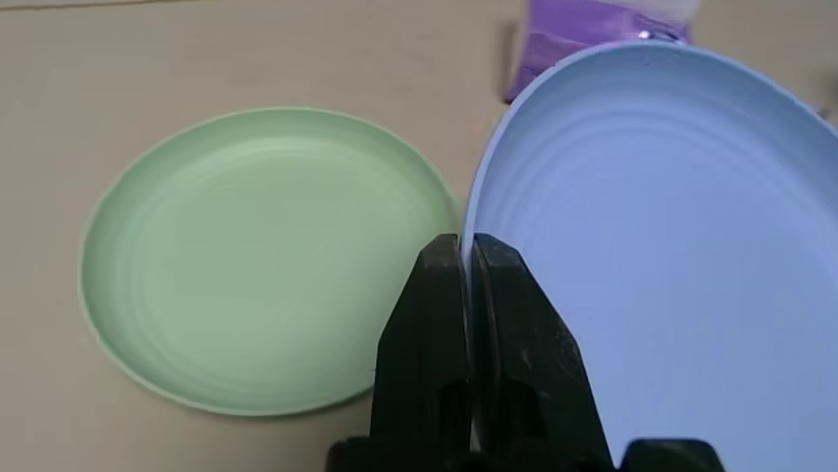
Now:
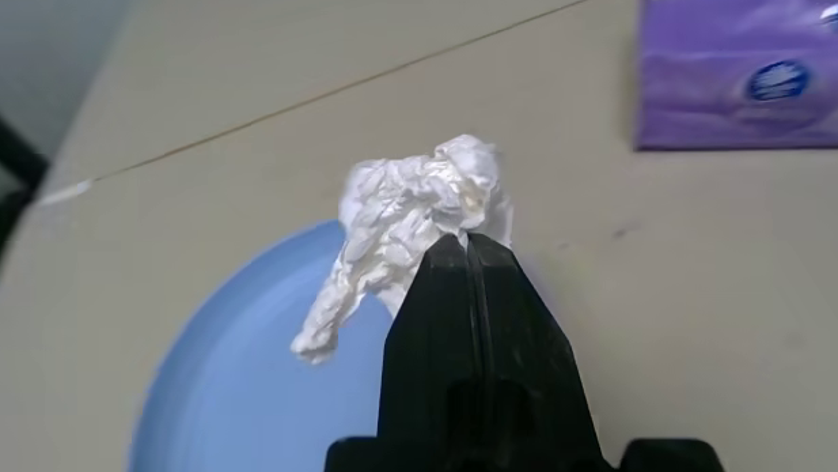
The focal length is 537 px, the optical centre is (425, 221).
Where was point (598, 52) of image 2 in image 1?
[479, 25]
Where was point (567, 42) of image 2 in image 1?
[455, 11]
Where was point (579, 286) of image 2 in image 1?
[462, 190]
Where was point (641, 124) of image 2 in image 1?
[513, 83]
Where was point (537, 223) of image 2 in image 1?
[431, 142]
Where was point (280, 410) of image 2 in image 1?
[214, 253]
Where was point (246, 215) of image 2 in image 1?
[147, 89]
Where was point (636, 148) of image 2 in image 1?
[503, 100]
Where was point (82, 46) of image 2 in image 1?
out of view
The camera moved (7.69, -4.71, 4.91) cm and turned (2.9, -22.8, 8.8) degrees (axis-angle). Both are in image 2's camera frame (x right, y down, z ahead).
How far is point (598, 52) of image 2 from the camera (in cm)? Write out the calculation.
In image 1: (479, 25)
Lens distortion: small
Without the rotation = (479, 25) rotated by (-2.9, 22.8, -8.8) degrees = (679, 10)
Parallax in x = 679 - 598 = 81 px
Pixels from centre = 679 - 425 = 254 px
Depth = (focal length * move right - pixels from centre * move ahead) / parallax = (537 * 7.69 - 254 * 4.91) / 81 = (4129.53 - 1247.14) / 81 = 2882.39 / 81 = 35.6 cm
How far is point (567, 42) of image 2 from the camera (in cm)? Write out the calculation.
In image 1: (455, 11)
Lens distortion: small
Without the rotation = (455, 11) rotated by (-2.9, 22.8, -8.8) degrees = (648, 4)
Parallax in x = 648 - 567 = 81 px
Pixels from centre = 648 - 425 = 223 px
Depth = (focal length * move right - pixels from centre * move ahead) / parallax = (537 * 7.69 - 223 * 4.91) / 81 = (4129.53 - 1094.93) / 81 = 3034.6 / 81 = 37.5 cm
